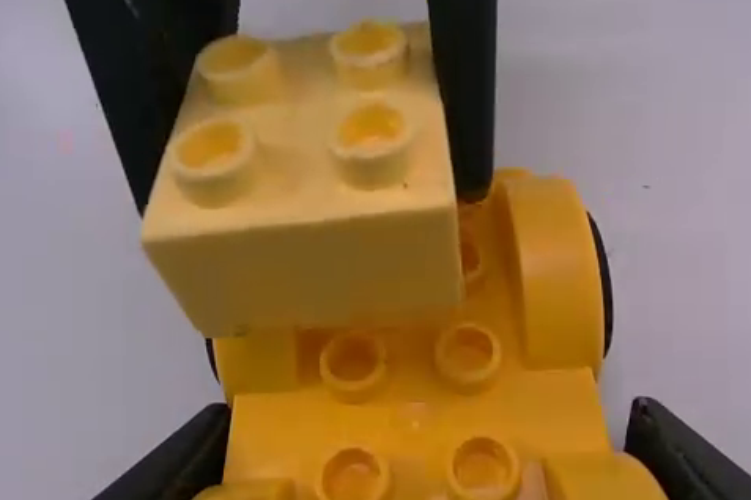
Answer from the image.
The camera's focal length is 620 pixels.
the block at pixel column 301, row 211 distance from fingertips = 5 centimeters
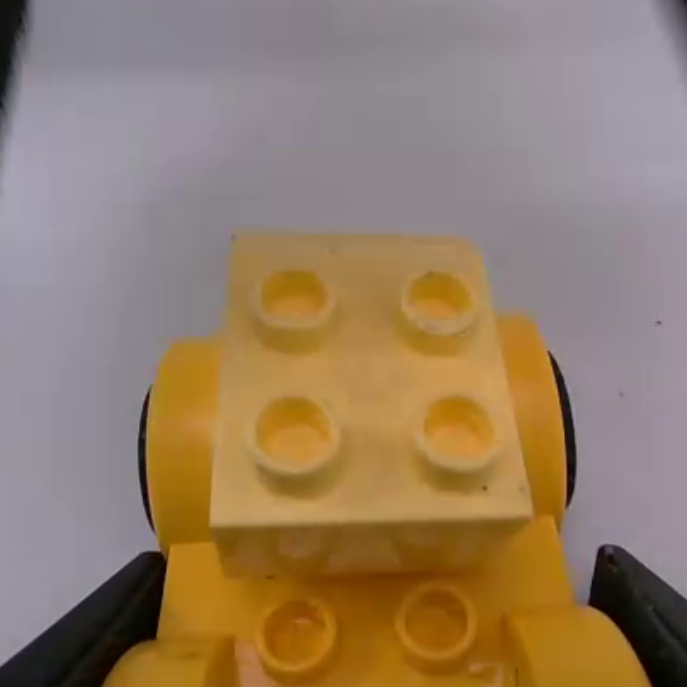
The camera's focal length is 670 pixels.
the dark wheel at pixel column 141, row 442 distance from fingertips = 4 centimeters
